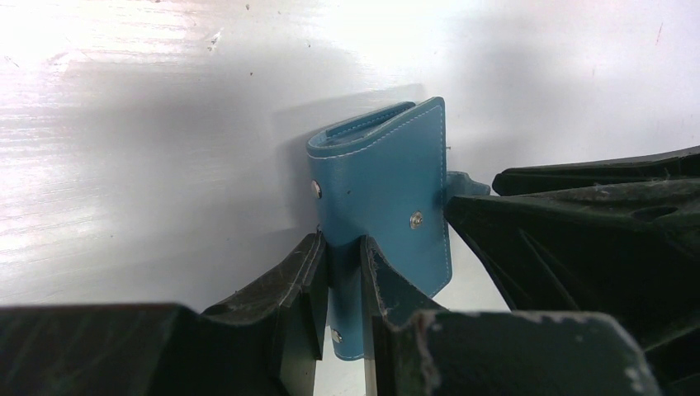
Question: how far pixel (x=588, y=152) from pixel (x=398, y=136)
[millimeters]
Answer: 209

Question: Is pixel (x=568, y=27) in excess of 540 mm from the lens? Write 1 for yes and 0 for no.
Answer: 0

Question: For this image, determine the depth of pixel (x=588, y=152). [millimeters]
Answer: 270

Question: Where along the depth axis is pixel (x=675, y=67), counting from the camera (millimeters)?
Answer: 310

Question: Order pixel (x=103, y=81) and pixel (x=398, y=136) by distance to the camera: which is closest?
Answer: pixel (x=103, y=81)

Question: Which of these two is further from the camera: pixel (x=35, y=245), pixel (x=434, y=104)?
Answer: pixel (x=434, y=104)

Question: Let me check the distance from pixel (x=675, y=67) to pixel (x=103, y=81). [millimeters]
Answer: 418

